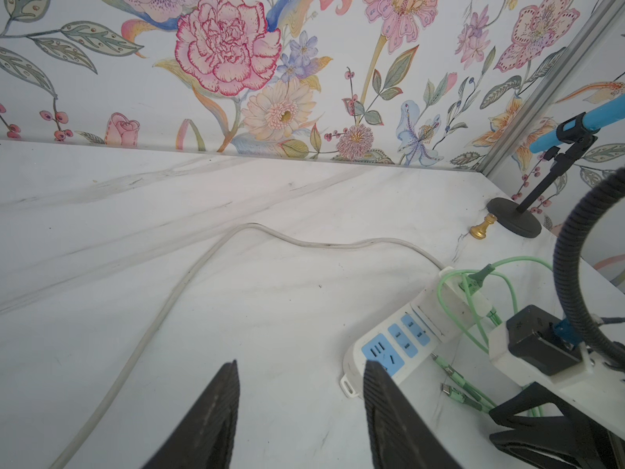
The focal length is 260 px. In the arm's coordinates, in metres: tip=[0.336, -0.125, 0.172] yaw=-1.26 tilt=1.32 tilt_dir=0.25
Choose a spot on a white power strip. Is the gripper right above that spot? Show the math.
White power strip: pixel (399, 345)
Spot straight below the gripper: (249, 465)
Offset right in the image ≈ 0.135 m
Offset up in the image ≈ 0.090 m
Image right, in the arm's axes = (cos(yaw), sin(yaw)) = (cos(-1.26), sin(-1.26)) = (0.306, -0.952)
Image up, in the arm's axes = (-sin(yaw), cos(yaw)) = (0.952, 0.306)
Move = offset right × image right + offset up × image up = 0.135 × (0.306, -0.952) + 0.090 × (0.952, 0.306) = (0.127, -0.101) m
Target = tip + move = (0.336, -0.125) + (0.127, -0.101) = (0.463, -0.226) m
Distance to move = √(0.127² + (-0.101)²) = 0.162 m
Lined up (within 0.02 m)? 0.162 ≥ 0.02, so no
